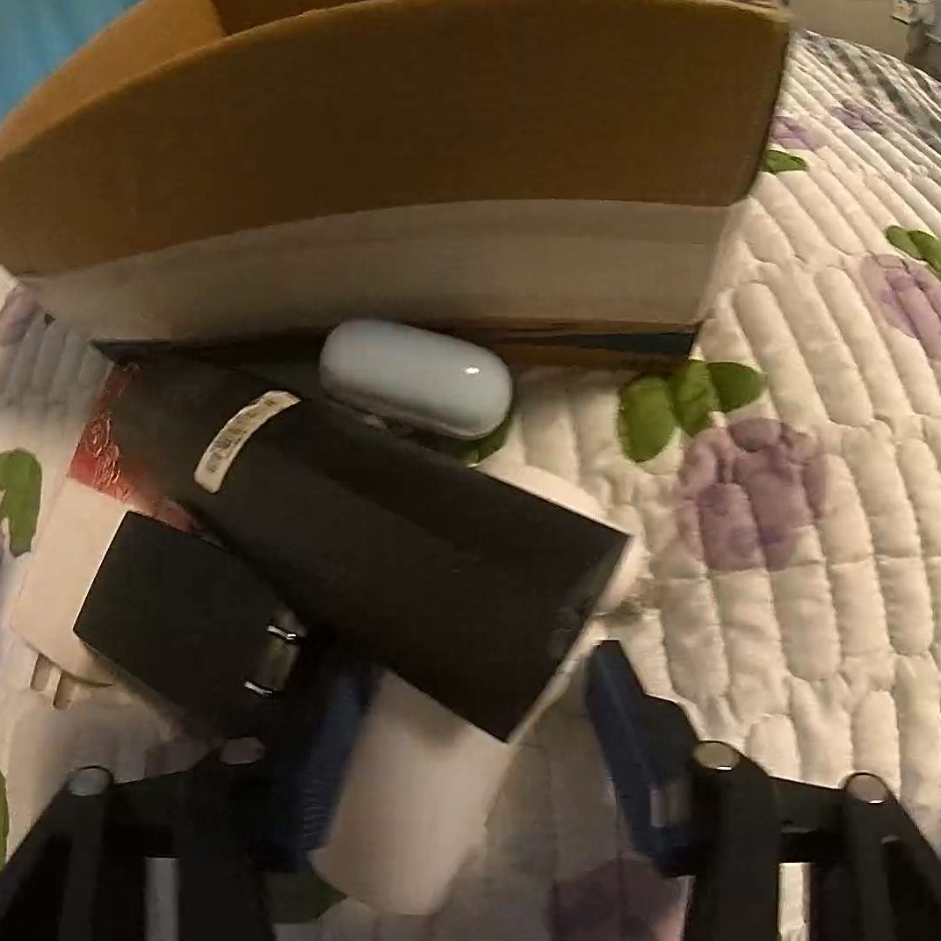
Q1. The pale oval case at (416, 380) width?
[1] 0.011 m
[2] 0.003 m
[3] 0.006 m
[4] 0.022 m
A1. [4] 0.022 m

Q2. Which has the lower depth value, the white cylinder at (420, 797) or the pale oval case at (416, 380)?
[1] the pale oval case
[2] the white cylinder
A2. [2] the white cylinder

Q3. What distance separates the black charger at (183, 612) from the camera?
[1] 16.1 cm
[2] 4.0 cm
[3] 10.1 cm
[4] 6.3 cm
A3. [3] 10.1 cm

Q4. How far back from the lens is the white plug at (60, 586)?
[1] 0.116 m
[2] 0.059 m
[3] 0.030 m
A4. [1] 0.116 m

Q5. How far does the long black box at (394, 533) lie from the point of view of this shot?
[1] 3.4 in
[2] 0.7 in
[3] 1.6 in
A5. [1] 3.4 in

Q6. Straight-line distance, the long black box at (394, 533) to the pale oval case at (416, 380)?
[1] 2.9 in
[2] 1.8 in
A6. [2] 1.8 in

